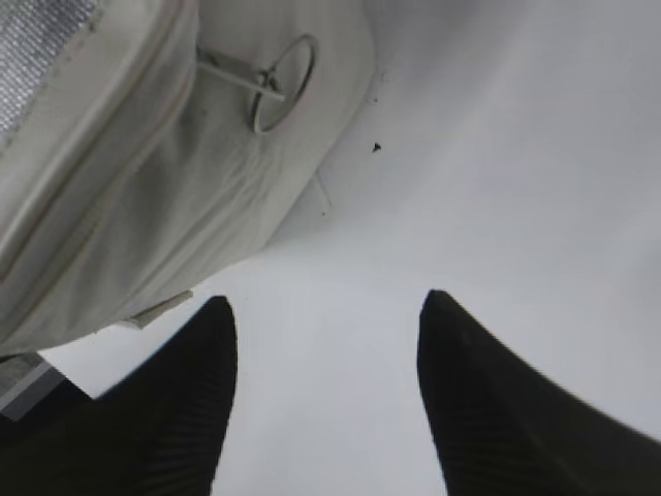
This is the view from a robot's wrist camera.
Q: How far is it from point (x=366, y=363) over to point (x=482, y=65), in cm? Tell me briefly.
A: Around 13.3 centimeters.
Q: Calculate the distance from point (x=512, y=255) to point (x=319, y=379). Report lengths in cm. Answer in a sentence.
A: I get 10.3 centimeters.
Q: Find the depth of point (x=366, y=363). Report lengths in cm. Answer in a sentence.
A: I'd estimate 22.7 centimeters.
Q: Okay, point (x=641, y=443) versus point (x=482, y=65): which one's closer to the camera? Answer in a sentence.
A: Point (x=641, y=443) is in front.
